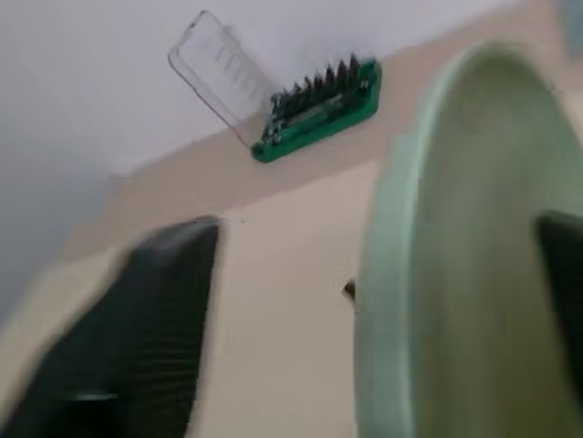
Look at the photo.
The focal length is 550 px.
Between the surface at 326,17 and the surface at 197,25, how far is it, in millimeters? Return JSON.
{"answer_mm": 141}

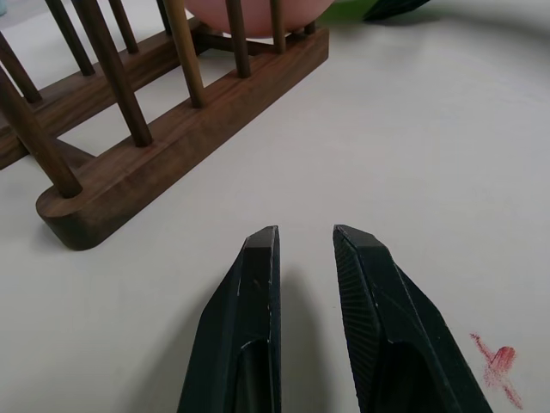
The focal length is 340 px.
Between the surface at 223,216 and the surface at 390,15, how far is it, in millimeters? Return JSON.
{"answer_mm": 239}

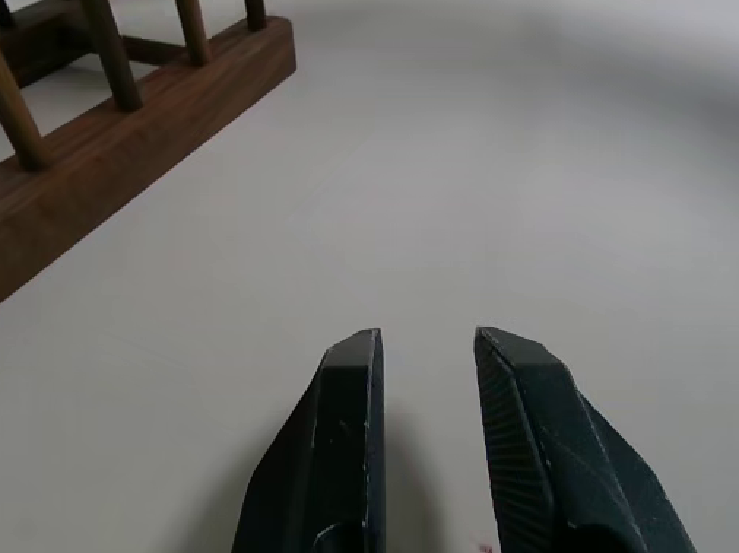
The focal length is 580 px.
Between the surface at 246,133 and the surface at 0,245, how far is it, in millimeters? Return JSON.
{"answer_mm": 87}

